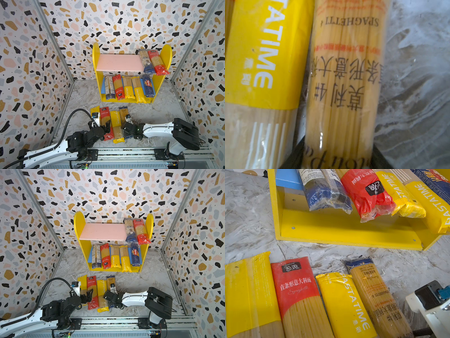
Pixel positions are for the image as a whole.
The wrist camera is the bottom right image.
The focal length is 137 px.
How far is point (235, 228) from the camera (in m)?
0.346
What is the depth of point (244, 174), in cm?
47.7
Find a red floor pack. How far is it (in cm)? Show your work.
Location: (303, 310)
Edges: (284, 334), (327, 318)
Span in pixels = √((327 - 284)² + (334 - 318)²) = 46 px
True span ≈ 7.7 cm
Depth = focal length · true span / span in pixels = 137 · 7.7 / 46 = 22.9 cm
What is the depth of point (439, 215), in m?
0.276
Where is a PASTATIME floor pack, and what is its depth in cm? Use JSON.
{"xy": [344, 310], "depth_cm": 27.2}
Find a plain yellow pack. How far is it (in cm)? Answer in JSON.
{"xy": [250, 299], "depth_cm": 23.8}
